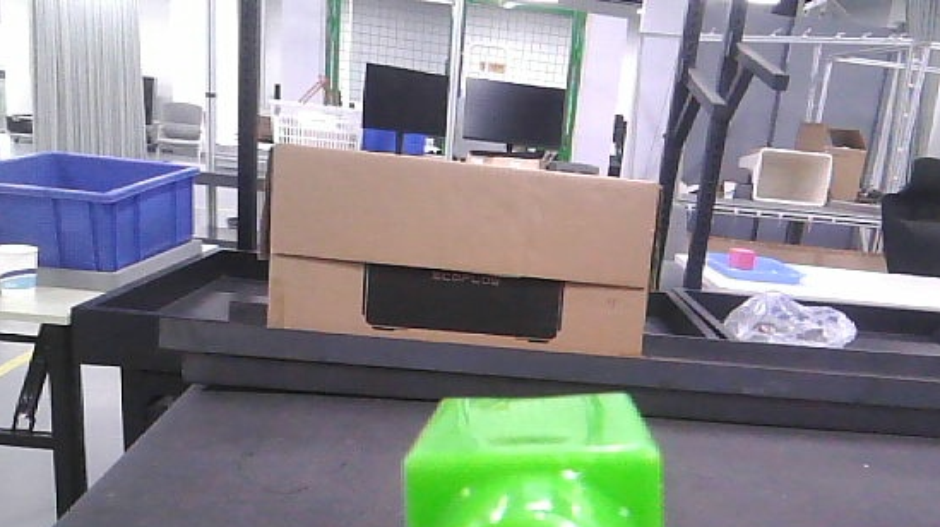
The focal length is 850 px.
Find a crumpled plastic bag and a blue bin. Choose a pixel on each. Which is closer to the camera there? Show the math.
Crumpled plastic bag: at (786, 319), depth ≈ 174.7 cm
Blue bin: at (93, 206), depth ≈ 144.1 cm
Depths: 144.1 < 174.7
Closer: blue bin
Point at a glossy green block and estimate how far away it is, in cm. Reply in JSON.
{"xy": [531, 512], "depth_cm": 8.8}
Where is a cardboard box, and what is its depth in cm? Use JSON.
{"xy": [458, 250], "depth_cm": 99.0}
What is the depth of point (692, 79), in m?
1.720
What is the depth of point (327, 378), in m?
0.998
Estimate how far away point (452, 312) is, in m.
1.010
